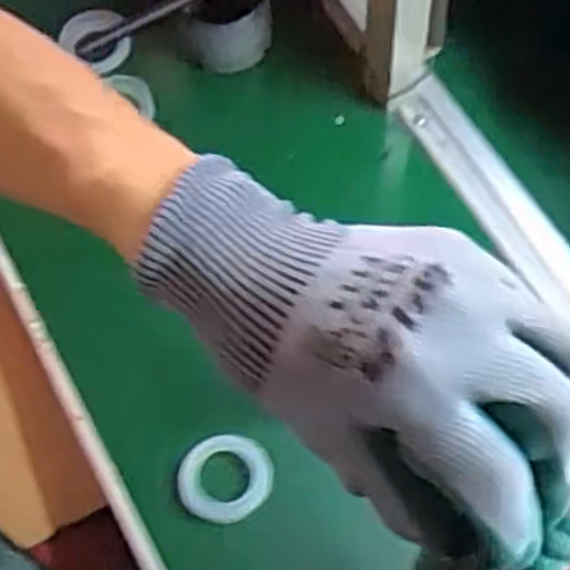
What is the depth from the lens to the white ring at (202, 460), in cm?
57.6
